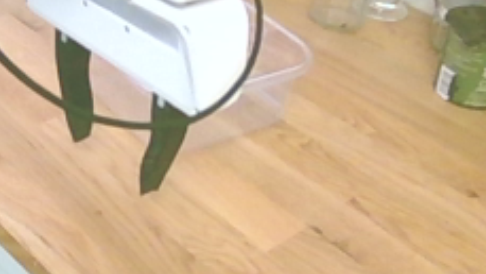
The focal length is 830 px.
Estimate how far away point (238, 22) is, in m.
0.506
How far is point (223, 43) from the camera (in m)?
0.502
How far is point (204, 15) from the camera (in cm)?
48.9
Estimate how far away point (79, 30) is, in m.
0.587
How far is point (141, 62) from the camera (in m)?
0.547
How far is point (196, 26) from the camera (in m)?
0.487
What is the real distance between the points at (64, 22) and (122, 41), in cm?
6.5
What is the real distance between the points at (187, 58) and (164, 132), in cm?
7.5
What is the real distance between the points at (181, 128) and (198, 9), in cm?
11.5
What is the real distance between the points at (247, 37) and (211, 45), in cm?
3.2
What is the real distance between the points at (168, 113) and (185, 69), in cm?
4.9
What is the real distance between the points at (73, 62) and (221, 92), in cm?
15.1
